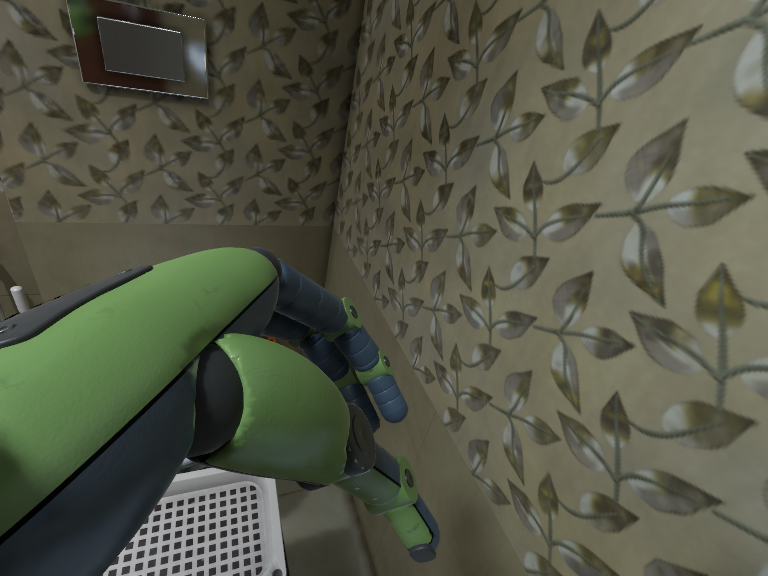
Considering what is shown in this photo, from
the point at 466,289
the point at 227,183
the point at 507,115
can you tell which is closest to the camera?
the point at 507,115

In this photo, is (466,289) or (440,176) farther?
(440,176)

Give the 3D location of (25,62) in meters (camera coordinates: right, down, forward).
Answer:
(-0.674, -0.424, 0.735)

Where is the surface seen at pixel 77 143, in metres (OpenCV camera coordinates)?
(-0.655, -0.309, 0.835)

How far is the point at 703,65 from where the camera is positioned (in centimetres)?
29.2

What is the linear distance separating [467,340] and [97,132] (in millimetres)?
882

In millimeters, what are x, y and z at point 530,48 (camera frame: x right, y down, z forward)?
(166, -272, 443)

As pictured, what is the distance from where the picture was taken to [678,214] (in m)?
0.313

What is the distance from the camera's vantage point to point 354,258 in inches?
40.09

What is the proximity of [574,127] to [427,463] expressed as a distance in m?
0.589

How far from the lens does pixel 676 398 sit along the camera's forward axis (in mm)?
321

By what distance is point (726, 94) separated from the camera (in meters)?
0.280

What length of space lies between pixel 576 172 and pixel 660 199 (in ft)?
0.299

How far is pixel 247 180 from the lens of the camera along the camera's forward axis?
1.007 m

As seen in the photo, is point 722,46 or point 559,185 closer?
point 722,46

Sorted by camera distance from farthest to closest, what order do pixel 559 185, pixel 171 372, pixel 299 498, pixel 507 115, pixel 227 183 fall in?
pixel 299 498, pixel 227 183, pixel 507 115, pixel 559 185, pixel 171 372

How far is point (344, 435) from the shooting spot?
105 millimetres

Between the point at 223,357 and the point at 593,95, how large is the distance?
1.399ft

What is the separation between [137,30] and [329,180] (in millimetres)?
505

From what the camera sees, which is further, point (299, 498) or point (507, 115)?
point (299, 498)

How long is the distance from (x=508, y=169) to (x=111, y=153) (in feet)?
2.833

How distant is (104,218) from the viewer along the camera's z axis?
93.9cm

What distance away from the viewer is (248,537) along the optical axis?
0.636m
